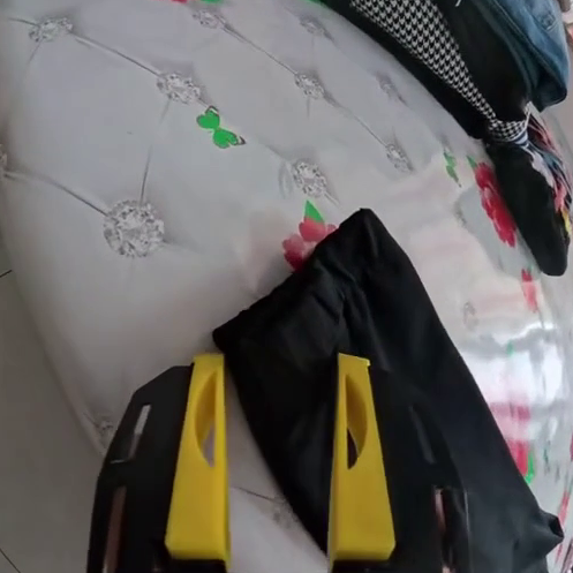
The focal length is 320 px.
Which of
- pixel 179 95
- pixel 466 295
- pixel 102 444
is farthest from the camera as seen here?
pixel 466 295

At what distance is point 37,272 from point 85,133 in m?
0.094

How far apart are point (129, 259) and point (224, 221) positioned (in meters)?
0.067

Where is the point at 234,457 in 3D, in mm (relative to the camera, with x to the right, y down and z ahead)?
(-32, 100, 173)

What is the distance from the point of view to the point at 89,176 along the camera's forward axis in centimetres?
17.4

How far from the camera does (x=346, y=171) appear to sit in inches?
11.60

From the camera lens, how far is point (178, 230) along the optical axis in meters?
0.195

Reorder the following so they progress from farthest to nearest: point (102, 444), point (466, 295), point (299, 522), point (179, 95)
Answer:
point (466, 295)
point (179, 95)
point (299, 522)
point (102, 444)

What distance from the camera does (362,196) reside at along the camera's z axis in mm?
297

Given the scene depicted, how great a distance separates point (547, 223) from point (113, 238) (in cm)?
64.0

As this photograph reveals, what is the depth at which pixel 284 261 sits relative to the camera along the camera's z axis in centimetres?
23.1

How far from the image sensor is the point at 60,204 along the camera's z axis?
16.4 centimetres

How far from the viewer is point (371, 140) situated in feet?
1.085

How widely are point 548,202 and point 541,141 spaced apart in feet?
1.033

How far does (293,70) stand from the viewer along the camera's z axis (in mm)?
299

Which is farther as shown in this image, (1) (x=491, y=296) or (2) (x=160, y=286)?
(1) (x=491, y=296)

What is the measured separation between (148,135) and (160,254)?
87 millimetres

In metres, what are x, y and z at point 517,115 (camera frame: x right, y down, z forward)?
(0.362, -0.295, 0.414)

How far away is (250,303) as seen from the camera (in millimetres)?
207

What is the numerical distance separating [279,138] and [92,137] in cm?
14.4

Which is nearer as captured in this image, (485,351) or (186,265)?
(186,265)

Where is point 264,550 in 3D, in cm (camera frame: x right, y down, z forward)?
(-1.5, 17.3, 16.6)
